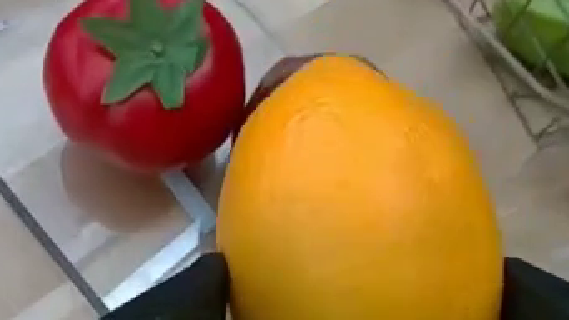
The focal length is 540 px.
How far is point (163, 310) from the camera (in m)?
0.078
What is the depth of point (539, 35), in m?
0.309
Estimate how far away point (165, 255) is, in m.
0.217
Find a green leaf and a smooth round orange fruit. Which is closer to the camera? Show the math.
Green leaf: pixel (145, 67), depth: about 17.1 cm
Smooth round orange fruit: pixel (358, 244), depth: about 8.9 cm
Comparison: 8.9 < 17.1
Answer: smooth round orange fruit
